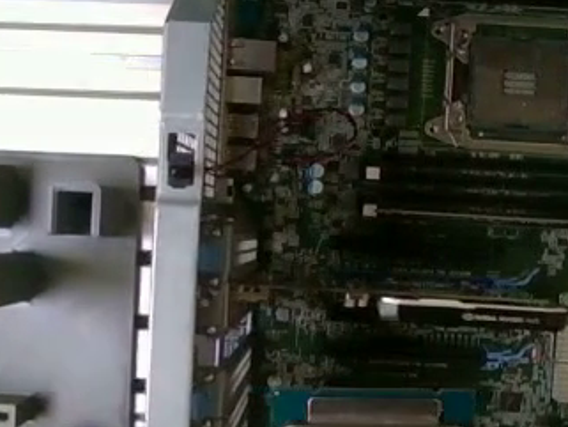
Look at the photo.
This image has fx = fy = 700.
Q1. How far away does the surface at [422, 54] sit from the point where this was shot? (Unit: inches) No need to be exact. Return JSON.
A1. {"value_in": 16}

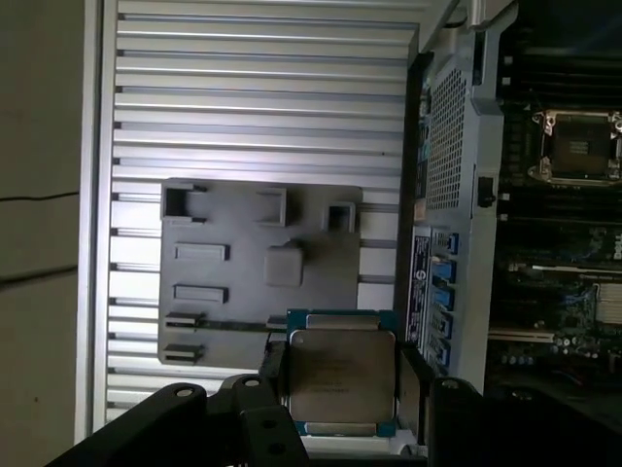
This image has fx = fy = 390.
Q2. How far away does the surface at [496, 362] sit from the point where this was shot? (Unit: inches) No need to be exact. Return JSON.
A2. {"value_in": 16}

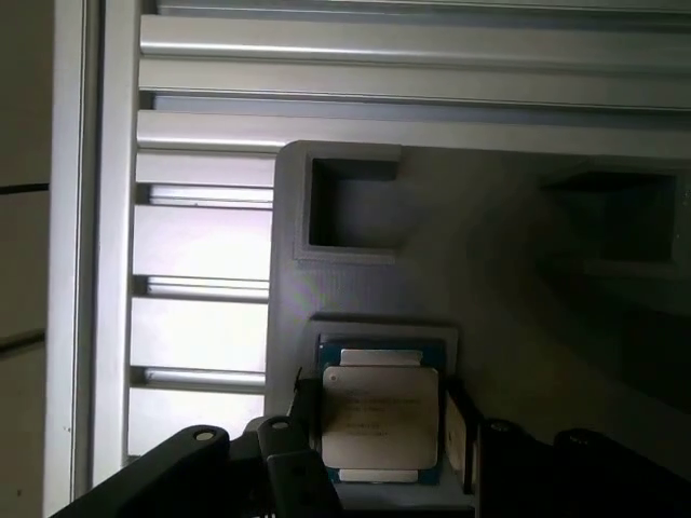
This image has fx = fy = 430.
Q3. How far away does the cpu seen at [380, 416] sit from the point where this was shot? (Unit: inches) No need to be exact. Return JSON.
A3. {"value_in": 6}

